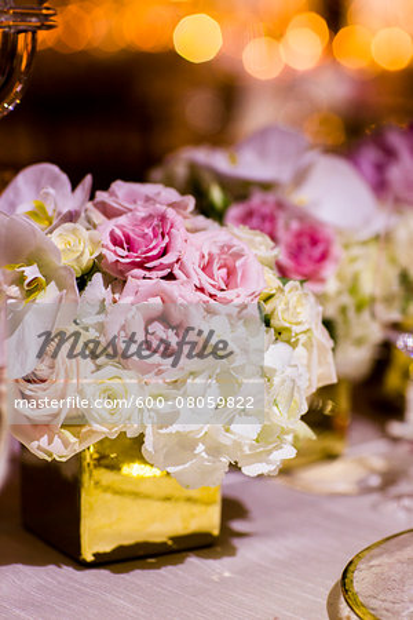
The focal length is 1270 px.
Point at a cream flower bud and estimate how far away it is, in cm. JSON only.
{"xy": [77, 247], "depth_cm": 75.3}
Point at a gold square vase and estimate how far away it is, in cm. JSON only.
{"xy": [114, 504], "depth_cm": 79.2}
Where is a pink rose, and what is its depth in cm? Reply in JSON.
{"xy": [139, 199], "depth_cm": 81.3}
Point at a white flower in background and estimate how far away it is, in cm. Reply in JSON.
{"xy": [242, 160], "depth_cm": 106.2}
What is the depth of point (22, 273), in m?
0.749
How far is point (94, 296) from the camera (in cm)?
74.1
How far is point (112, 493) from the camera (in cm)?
79.0
